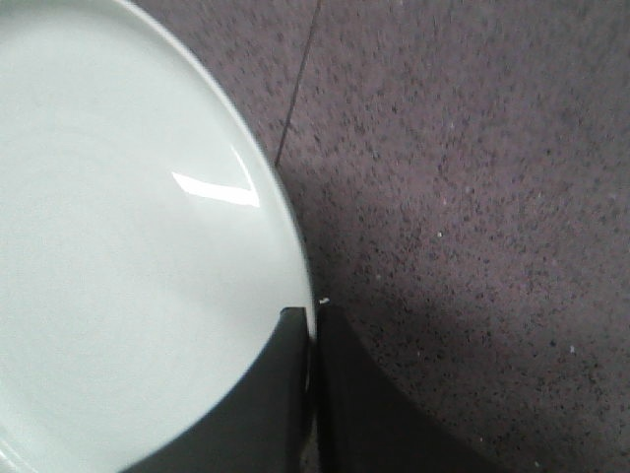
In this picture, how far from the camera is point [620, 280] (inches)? approximately 10.0 inches
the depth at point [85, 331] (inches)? approximately 6.0 inches
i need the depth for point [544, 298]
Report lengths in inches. approximately 10.1 inches
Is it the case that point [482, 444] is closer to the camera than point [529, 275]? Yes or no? yes
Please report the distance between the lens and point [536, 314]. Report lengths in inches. approximately 10.1 inches
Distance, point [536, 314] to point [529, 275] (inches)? approximately 0.8 inches
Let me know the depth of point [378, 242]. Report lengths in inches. approximately 11.0 inches
